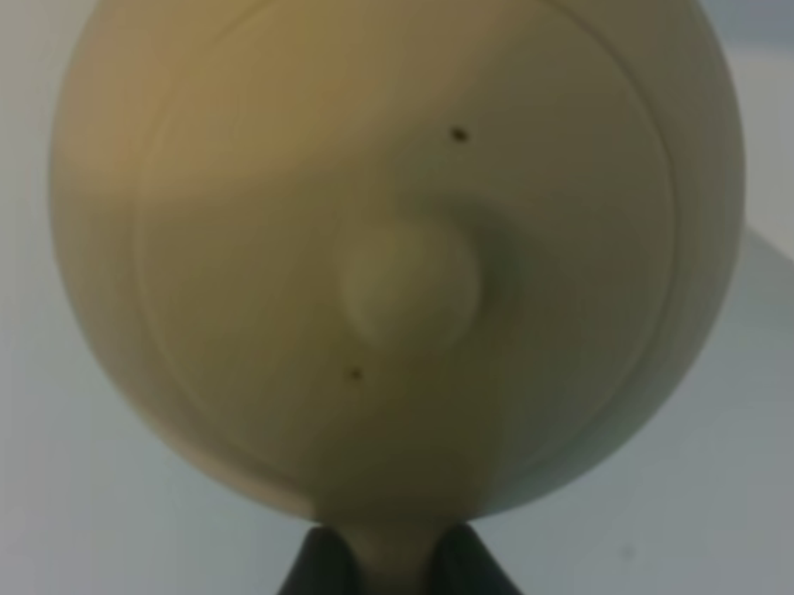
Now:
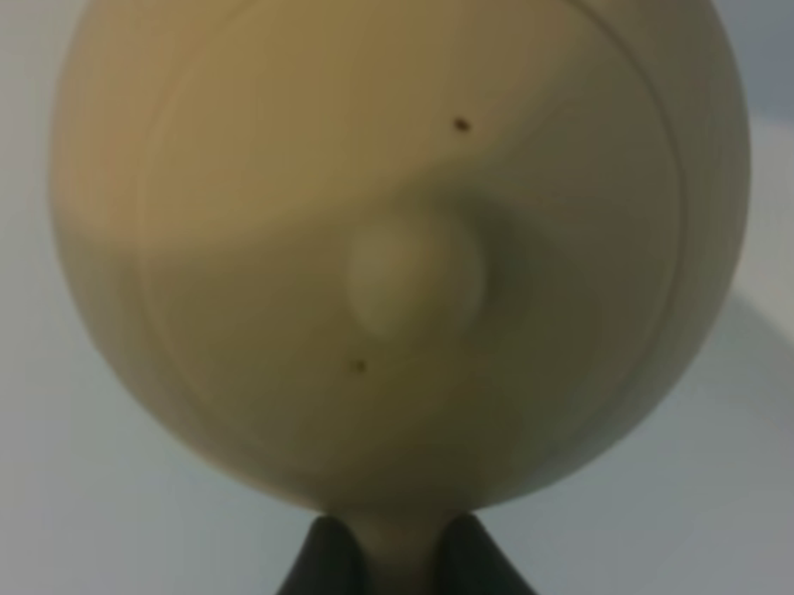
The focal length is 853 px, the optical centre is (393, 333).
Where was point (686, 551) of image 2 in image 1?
[646, 440]
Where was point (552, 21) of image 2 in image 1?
out of view
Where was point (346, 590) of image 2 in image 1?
on the gripper
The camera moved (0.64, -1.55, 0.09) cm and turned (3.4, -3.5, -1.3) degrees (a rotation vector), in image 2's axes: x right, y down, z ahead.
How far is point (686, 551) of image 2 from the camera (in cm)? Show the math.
Match in image 1: (646, 440)
Lens distortion: small
Without the rotation = (646, 440) rotated by (-3.4, 3.5, 1.3) degrees = (703, 501)
Shift in y = 501 - 551 = -50 px
Pixels from centre = 501 - 333 = 168 px
Depth = (focal length · move down - pixels from centre · move ahead) / shift = (853 · (-1.55) - 168 · 0.09) / (-50) = (-1322.15 - 15.12) / (-50) = -1337.27 / (-50) = 26.7 cm
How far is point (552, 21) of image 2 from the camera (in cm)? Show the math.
Match in image 1: out of view, so can't triangulate
Estimated depth ≈ 8.5 cm
